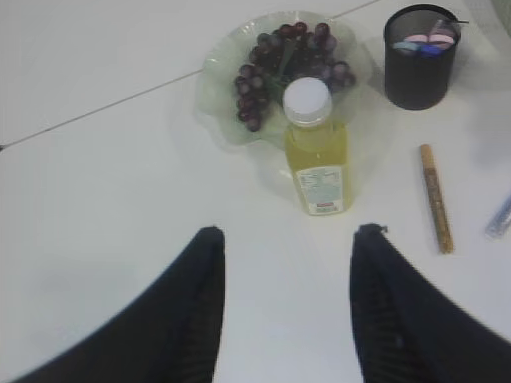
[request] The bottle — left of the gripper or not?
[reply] No
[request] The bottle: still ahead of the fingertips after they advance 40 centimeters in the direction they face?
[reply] No
